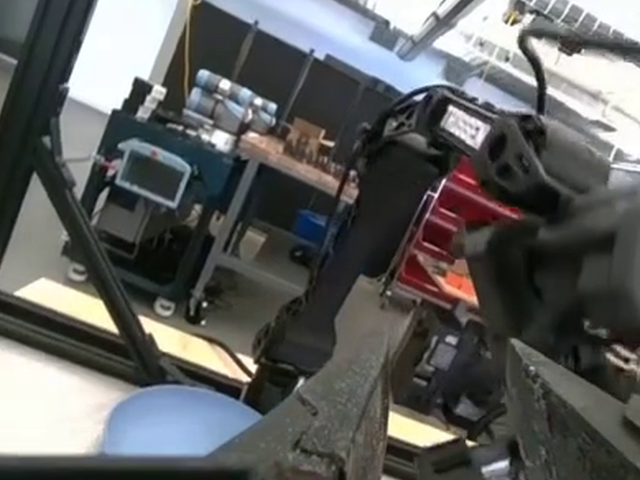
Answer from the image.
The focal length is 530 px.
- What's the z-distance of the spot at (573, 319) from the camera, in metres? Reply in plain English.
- The distance from the camera to the spot at (573, 319) is 0.25 meters.
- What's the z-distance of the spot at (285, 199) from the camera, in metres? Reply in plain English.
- The distance from the camera to the spot at (285, 199) is 3.59 meters.
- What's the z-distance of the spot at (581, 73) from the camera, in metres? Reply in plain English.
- The distance from the camera to the spot at (581, 73) is 4.27 meters.
